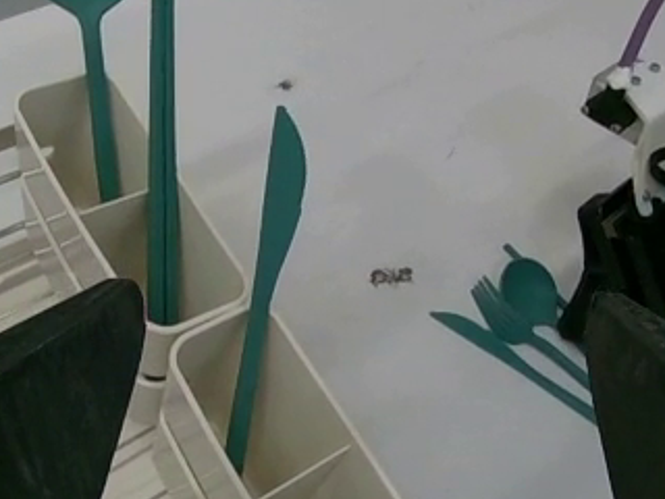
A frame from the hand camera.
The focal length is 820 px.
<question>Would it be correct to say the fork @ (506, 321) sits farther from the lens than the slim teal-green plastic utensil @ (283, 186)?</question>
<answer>yes</answer>
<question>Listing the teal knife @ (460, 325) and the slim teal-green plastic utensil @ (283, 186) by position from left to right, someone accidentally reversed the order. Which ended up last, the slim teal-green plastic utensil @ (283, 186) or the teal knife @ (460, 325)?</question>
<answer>the slim teal-green plastic utensil</answer>
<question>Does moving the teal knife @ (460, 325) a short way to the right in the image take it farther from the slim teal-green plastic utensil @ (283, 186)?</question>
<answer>yes</answer>
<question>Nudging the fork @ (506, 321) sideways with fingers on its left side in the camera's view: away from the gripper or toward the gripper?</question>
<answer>away from the gripper</answer>
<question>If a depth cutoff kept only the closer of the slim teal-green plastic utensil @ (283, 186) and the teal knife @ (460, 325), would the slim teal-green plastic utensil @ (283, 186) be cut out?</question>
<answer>no</answer>
